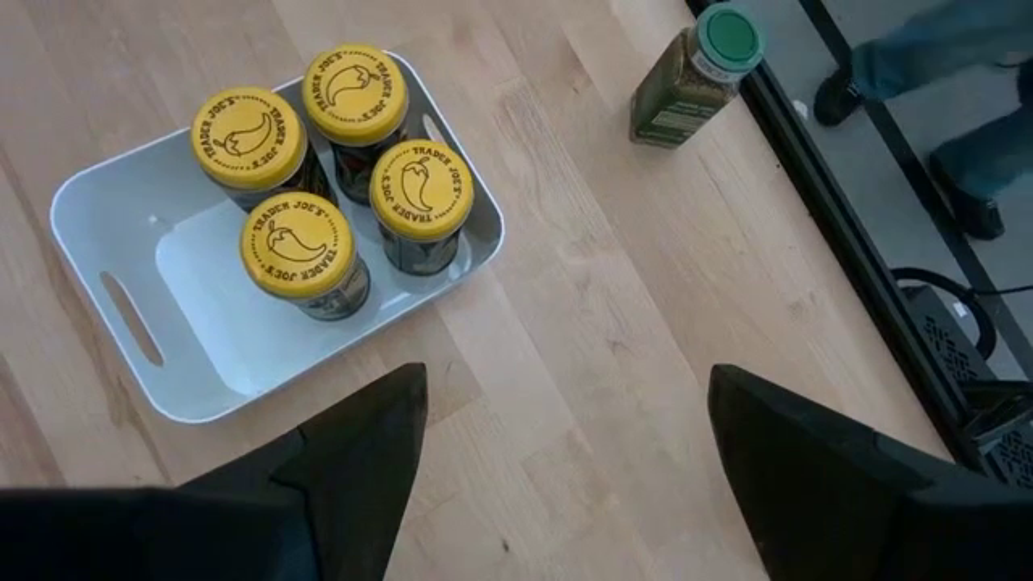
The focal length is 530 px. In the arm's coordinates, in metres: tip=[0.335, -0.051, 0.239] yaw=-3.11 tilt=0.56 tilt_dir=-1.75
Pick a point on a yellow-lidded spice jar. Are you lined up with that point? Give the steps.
Yellow-lidded spice jar: pixel (422, 188)
Going straight down, the gripper lands at: (488, 391)
Offset right in the image ≈ -0.041 m
Offset up in the image ≈ 0.094 m
Image right, in the arm's axes = (cos(yaw), sin(yaw)) = (cos(-3.11), sin(-3.11)) = (-1.000, -0.032)
Image up, in the arm's axes = (-sin(yaw), cos(yaw)) = (0.032, -1.000)
Move = offset right × image right + offset up × image up = -0.041 × (-1.000, -0.032) + 0.094 × (0.032, -1.000) = (0.044, -0.093) m
Target = tip + move = (0.335, -0.051) + (0.044, -0.093) = (0.379, -0.144) m
Length of the move = √(0.044² + (-0.093)²) = 0.103 m
Lined up (within 0.02 m)? 0.103 ≥ 0.02, so no
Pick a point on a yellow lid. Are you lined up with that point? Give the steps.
Yellow lid: pixel (249, 139)
Going straight down, the gripper lands at: (488, 391)
Offset right in the image ≈ -0.120 m
Offset up in the image ≈ 0.112 m
Image right, in the arm's axes = (cos(yaw), sin(yaw)) = (cos(-3.11), sin(-3.11)) = (-1.000, -0.032)
Image up, in the arm's axes = (-sin(yaw), cos(yaw)) = (0.032, -1.000)
Move = offset right × image right + offset up × image up = -0.120 × (-1.000, -0.032) + 0.112 × (0.032, -1.000) = (0.124, -0.108) m
Target = tip + move = (0.335, -0.051) + (0.124, -0.108) = (0.459, -0.159) m
Length of the move = √(0.124² + (-0.108)²) = 0.164 m
Lined up (within 0.02 m)? 0.164 ≥ 0.02, so no
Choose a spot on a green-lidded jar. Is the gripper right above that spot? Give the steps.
Green-lidded jar: pixel (712, 55)
Going straight down, the gripper lands at: (488, 391)
Offset right in the image ≈ 0.120 m
Offset up in the image ≈ 0.189 m
Image right, in the arm's axes = (cos(yaw), sin(yaw)) = (cos(-3.11), sin(-3.11)) = (-1.000, -0.032)
Image up, in the arm's axes = (-sin(yaw), cos(yaw)) = (0.032, -1.000)
Move = offset right × image right + offset up × image up = 0.120 × (-1.000, -0.032) + 0.189 × (0.032, -1.000) = (-0.114, -0.193) m
Target = tip + move = (0.335, -0.051) + (-0.114, -0.193) = (0.221, -0.244) m
Length of the move = √((-0.114)² + (-0.193)²) = 0.224 m
Lined up (within 0.02 m)? 0.224 ≥ 0.02, so no
